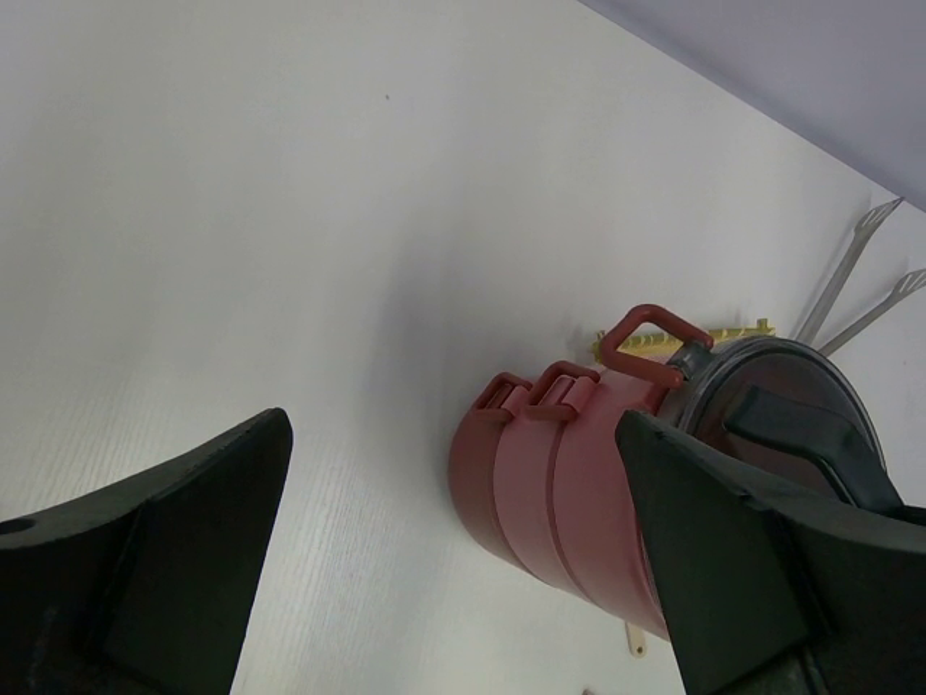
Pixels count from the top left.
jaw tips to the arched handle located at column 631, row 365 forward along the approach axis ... 2.6in
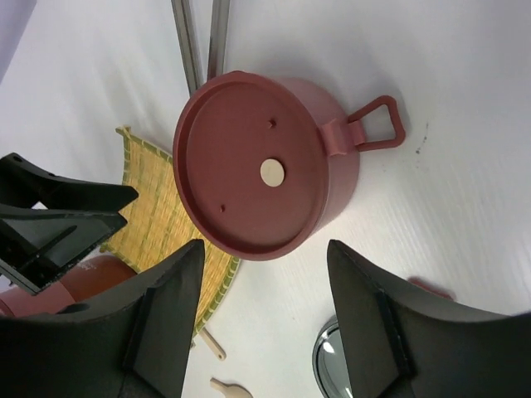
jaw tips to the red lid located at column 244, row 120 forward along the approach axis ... 4.9in
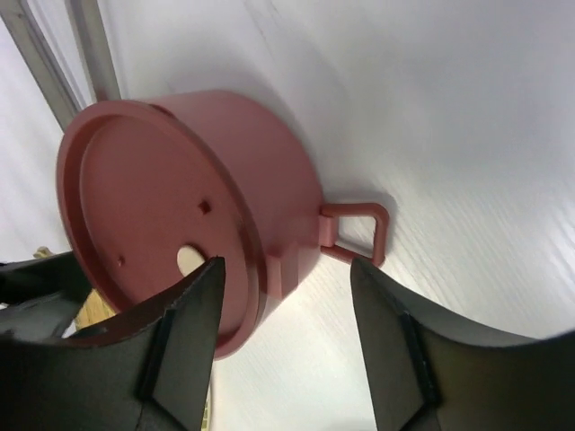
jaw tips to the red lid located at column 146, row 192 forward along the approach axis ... 1.8in
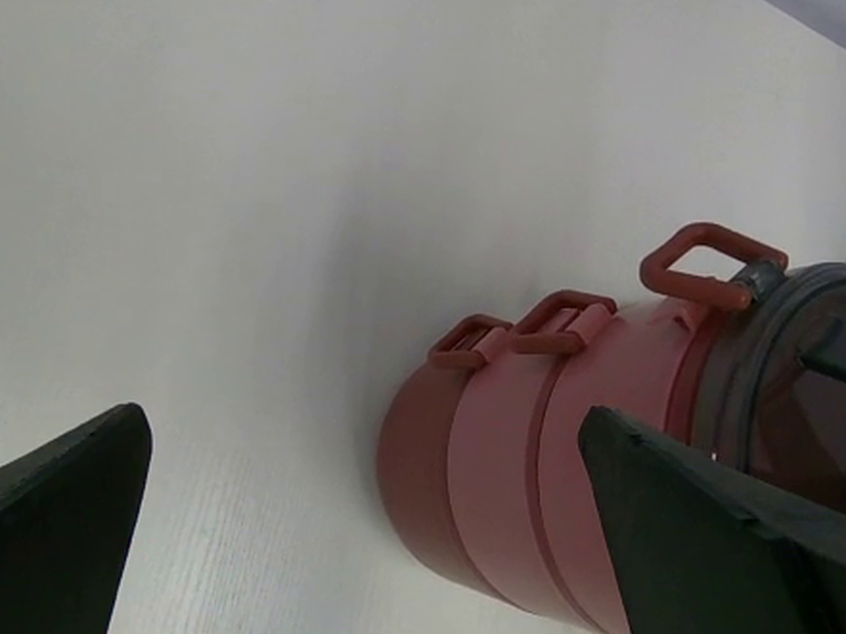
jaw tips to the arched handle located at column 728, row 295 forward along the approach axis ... 3.2in
